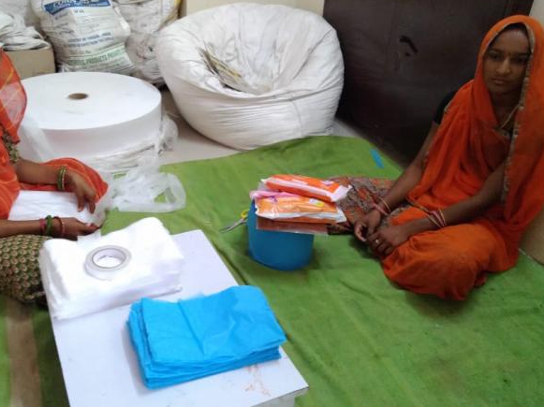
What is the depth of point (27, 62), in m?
2.811
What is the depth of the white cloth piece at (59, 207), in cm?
170.8
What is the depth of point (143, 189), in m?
2.111
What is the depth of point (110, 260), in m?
1.231
